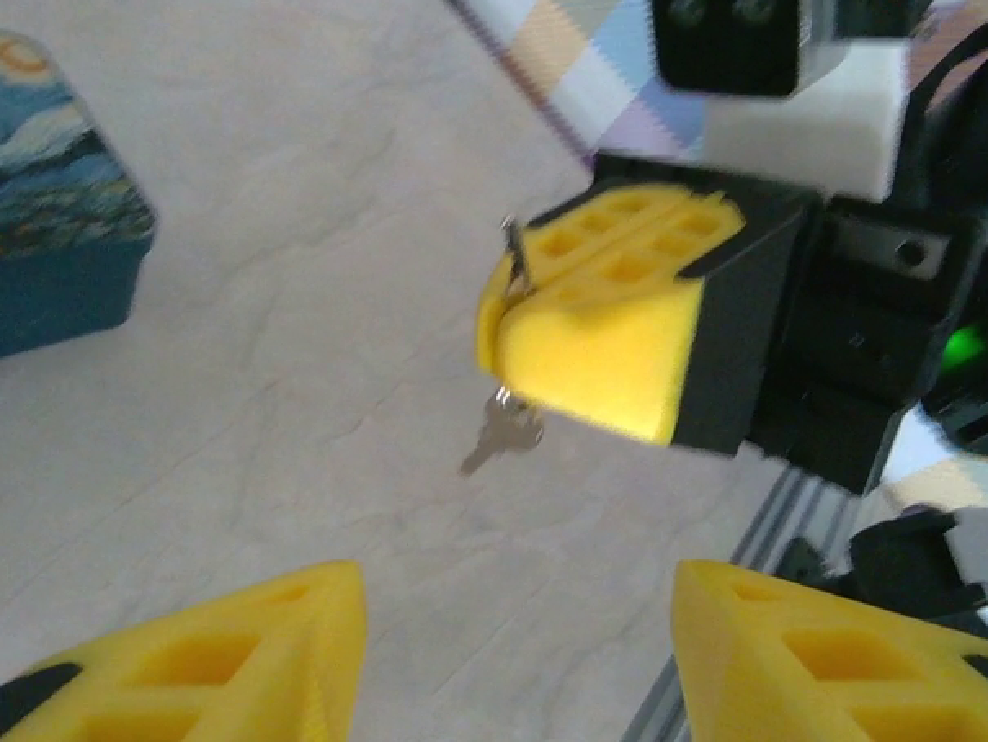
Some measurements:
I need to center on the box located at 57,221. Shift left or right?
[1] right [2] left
2
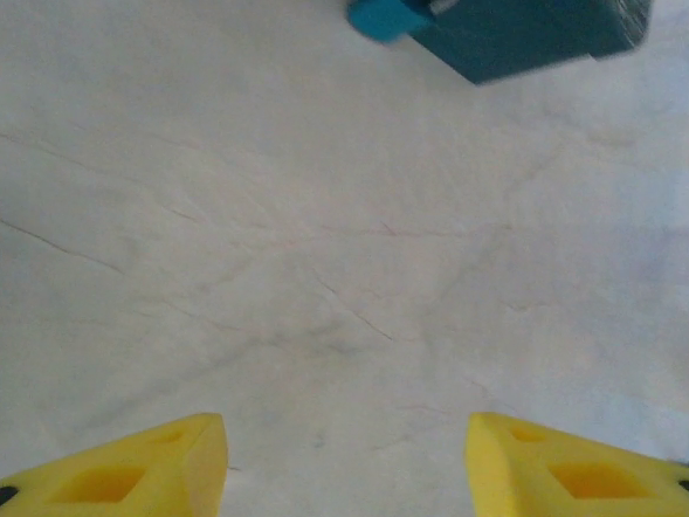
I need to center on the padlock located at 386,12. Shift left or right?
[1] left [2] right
2
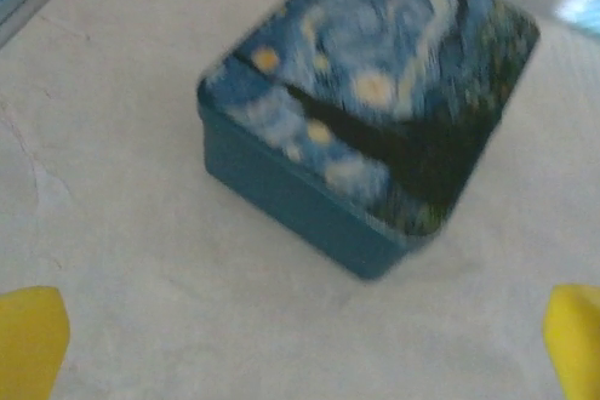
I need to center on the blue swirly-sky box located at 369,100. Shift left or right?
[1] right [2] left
1
